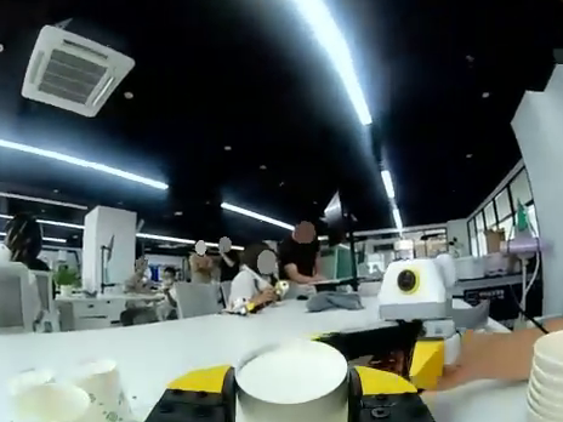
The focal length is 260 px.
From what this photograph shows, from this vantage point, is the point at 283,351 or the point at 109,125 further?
the point at 109,125

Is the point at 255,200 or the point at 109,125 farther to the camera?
the point at 255,200

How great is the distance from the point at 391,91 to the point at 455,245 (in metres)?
3.655

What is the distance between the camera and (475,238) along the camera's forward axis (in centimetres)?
514.5

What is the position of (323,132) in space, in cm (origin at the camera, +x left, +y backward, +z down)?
(-50.4, -309.1, -98.9)

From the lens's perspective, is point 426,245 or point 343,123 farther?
point 426,245

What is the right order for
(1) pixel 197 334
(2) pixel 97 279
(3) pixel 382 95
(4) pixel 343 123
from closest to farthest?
(1) pixel 197 334
(3) pixel 382 95
(4) pixel 343 123
(2) pixel 97 279

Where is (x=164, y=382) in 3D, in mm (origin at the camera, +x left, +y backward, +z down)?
(199, -318, 268)

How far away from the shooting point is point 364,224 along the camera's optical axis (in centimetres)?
537.5

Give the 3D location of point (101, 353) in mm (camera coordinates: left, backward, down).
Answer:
(434, -423, 306)

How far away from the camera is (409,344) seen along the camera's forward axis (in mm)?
212

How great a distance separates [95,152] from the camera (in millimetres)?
2796

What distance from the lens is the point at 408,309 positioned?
21.8cm

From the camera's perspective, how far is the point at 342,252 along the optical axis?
1940 millimetres

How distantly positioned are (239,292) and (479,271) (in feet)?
8.251

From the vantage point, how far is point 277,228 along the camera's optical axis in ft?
19.560

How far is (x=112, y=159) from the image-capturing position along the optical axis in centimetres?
306.8

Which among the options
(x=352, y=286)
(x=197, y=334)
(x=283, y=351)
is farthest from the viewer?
(x=352, y=286)

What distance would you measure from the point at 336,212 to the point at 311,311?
0.959 m

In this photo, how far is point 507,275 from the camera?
74.59 inches

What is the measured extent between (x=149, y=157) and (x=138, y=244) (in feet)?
9.663

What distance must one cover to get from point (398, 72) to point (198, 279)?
4239mm

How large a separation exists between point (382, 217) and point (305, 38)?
446.3cm
